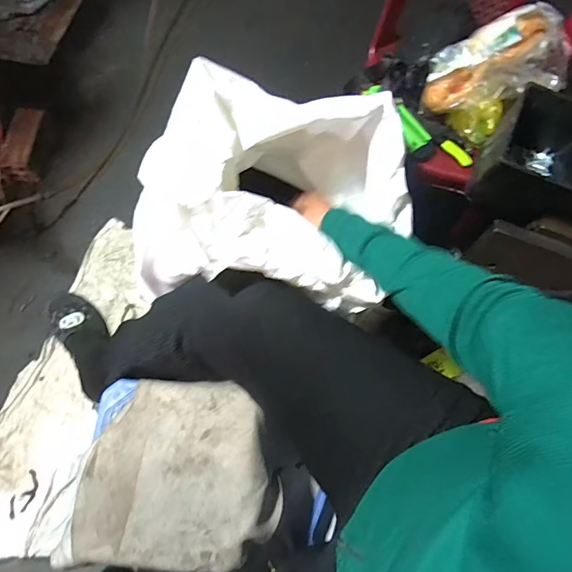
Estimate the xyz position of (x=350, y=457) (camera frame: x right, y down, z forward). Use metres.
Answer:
(0.079, 0.210, 0.489)

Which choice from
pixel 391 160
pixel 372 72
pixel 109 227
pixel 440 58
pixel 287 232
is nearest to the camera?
pixel 287 232

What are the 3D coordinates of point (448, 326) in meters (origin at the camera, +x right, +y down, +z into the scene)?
(0.159, 0.040, 0.396)

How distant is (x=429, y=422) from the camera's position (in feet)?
1.526

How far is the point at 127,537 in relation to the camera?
1.714 ft

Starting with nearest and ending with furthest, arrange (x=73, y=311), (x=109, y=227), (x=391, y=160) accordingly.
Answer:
(x=391, y=160) → (x=73, y=311) → (x=109, y=227)

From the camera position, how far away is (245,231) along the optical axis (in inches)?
18.47

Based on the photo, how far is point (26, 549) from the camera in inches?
28.19

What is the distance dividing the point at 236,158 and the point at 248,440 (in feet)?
1.269

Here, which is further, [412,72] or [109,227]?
[109,227]

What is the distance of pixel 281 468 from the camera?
0.808m

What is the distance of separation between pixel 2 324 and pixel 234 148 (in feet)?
2.381

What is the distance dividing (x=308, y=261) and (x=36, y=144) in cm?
89.3

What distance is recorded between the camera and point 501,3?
69.6 centimetres

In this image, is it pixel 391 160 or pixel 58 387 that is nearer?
pixel 391 160

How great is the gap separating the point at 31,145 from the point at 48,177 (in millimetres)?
89

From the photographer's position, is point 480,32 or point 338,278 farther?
point 480,32

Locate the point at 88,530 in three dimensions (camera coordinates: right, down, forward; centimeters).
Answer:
(-26.5, 32.8, 51.9)

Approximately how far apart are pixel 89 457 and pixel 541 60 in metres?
0.873

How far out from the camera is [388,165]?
0.559 metres

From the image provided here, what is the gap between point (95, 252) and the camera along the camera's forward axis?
0.909 meters

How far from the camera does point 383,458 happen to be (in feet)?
1.564

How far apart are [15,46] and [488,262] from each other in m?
1.372
